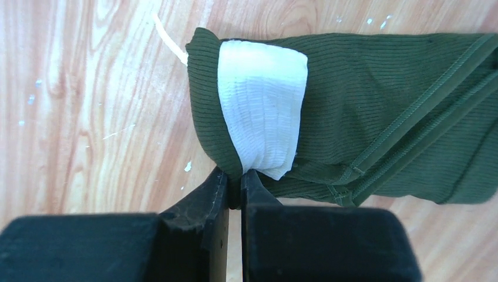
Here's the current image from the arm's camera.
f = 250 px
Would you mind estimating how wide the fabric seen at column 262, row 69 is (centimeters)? 3.6 cm
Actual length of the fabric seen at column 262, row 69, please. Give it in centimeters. 6.0 cm
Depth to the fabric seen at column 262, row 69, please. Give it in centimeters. 10.5 cm
